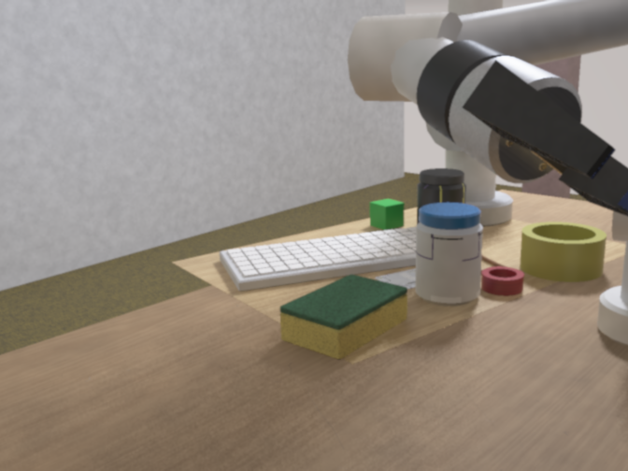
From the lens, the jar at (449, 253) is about 64.8 centimeters away.
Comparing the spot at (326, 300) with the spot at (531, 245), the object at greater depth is the spot at (531, 245).
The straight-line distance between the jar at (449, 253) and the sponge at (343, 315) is 15.0 centimeters.
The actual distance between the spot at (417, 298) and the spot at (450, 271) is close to 6.1 centimeters.
